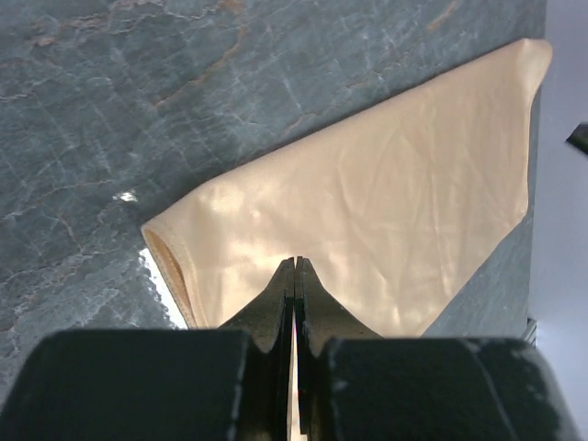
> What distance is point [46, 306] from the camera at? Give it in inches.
5.8 in
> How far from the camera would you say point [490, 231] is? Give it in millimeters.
463 mm
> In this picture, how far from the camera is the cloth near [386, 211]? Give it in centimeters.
29.9 cm
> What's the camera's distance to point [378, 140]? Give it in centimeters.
27.4 cm
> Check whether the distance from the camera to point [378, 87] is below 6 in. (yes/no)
no
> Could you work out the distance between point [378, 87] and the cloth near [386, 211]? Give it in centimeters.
9.8 cm
